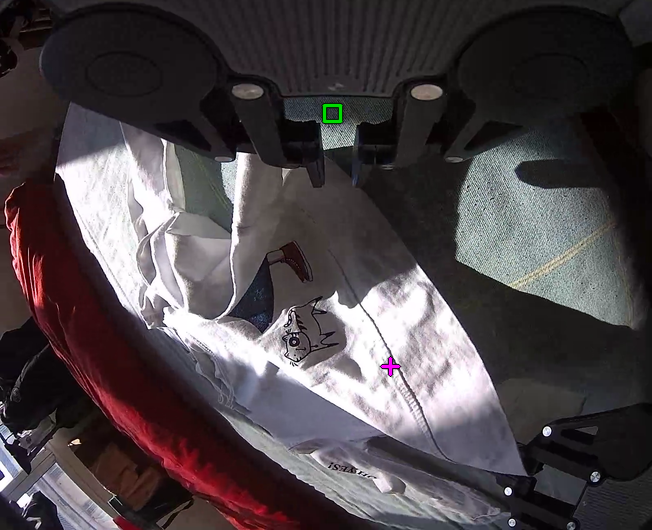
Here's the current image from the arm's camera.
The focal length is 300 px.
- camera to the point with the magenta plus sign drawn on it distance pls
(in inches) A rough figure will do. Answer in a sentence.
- Its depth is about 8 inches.
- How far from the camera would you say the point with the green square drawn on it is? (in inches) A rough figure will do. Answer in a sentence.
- Its depth is about 9 inches.
